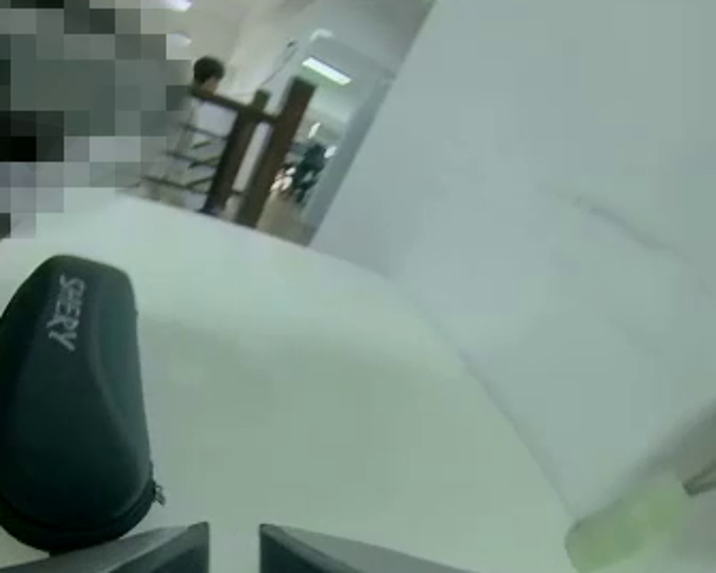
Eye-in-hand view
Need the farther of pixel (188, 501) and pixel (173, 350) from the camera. Pixel (173, 350).
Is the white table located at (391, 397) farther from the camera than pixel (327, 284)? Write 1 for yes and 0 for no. 0
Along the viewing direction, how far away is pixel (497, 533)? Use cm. 22.5 centimeters.
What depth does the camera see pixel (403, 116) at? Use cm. 83.6 centimeters.
